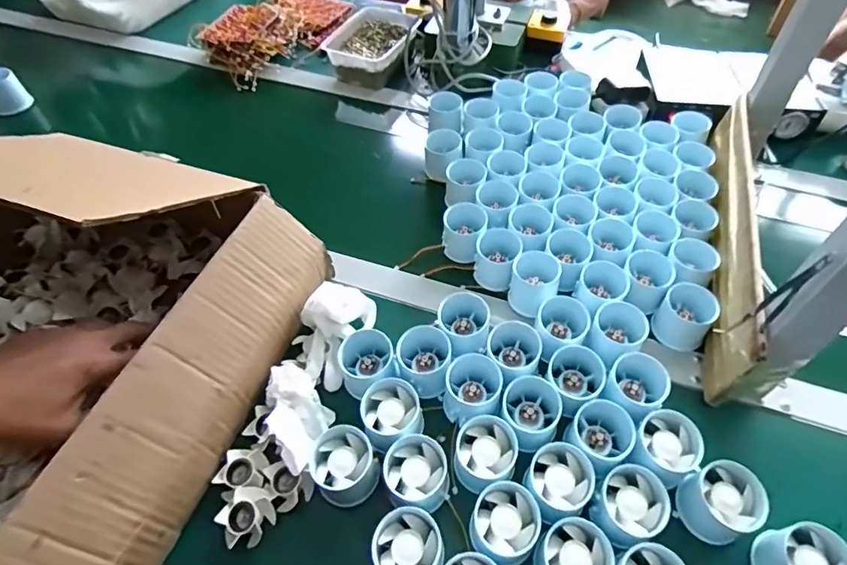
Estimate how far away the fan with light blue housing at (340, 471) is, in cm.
43.5
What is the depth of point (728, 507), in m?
0.395
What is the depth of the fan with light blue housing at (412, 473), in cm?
43.2
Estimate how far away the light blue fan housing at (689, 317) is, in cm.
53.4
